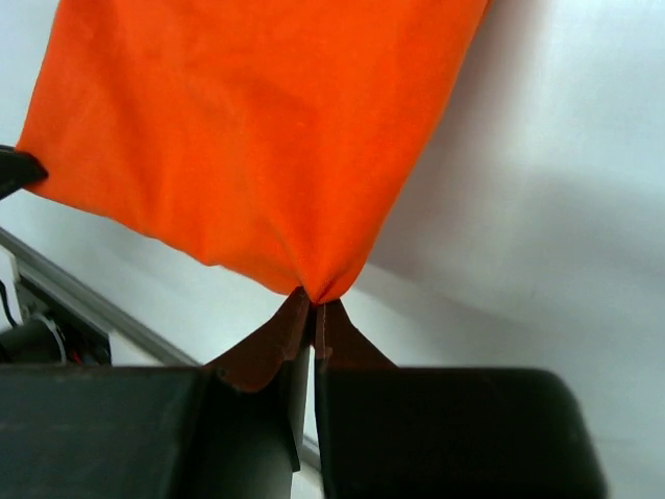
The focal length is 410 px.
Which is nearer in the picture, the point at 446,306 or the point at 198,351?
the point at 446,306

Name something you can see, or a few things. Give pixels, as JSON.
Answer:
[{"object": "bunched orange t-shirt", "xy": [249, 124]}]

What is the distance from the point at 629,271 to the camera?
0.506ft

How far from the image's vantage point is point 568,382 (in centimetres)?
17.9

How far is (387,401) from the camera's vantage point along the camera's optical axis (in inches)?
1.33

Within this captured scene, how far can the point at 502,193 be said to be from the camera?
17.1 centimetres

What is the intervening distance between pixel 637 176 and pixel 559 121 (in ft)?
0.110

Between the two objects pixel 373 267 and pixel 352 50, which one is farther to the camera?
pixel 373 267

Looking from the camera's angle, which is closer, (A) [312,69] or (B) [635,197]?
(B) [635,197]

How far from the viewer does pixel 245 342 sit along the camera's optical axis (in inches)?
3.75

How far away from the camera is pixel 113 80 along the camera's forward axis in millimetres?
222

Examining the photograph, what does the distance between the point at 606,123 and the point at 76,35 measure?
25.8cm

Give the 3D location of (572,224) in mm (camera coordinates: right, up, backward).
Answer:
(95, 10, -160)

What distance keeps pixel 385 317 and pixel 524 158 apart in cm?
10.6

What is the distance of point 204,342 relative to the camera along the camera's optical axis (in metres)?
0.329

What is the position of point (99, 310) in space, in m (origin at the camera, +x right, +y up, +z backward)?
(-0.240, -0.063, -0.417)

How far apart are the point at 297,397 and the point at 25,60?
1.349 ft

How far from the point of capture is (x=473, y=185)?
177mm
